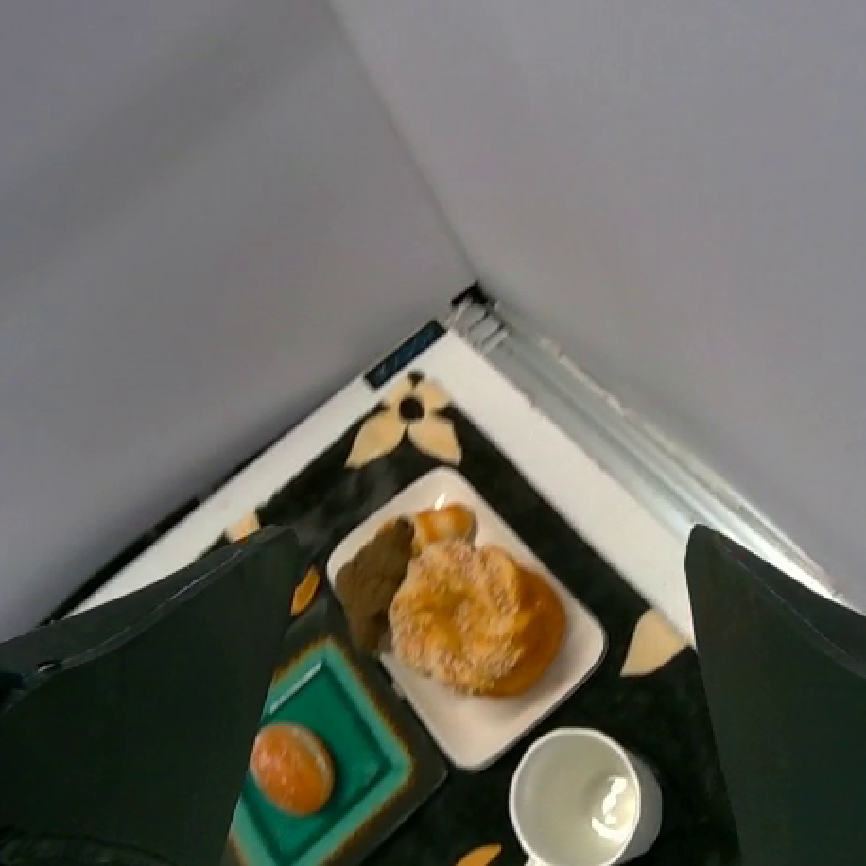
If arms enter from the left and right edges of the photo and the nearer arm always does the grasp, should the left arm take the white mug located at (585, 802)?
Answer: no
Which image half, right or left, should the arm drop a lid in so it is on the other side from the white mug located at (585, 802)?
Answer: left
